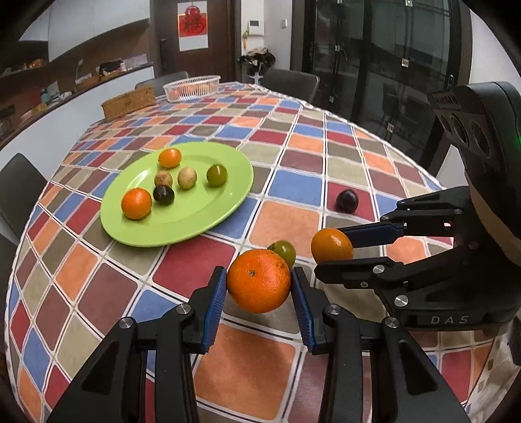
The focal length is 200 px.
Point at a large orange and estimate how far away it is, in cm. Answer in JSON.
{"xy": [259, 279], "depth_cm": 10.8}
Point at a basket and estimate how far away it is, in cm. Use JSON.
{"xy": [198, 87], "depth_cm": 66.5}
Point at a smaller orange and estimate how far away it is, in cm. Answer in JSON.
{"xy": [331, 244], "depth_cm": 13.6}
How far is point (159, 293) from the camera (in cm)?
16.1
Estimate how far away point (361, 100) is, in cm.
116.0
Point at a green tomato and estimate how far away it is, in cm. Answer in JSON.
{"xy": [283, 249], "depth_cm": 16.8}
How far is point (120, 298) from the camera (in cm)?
15.2
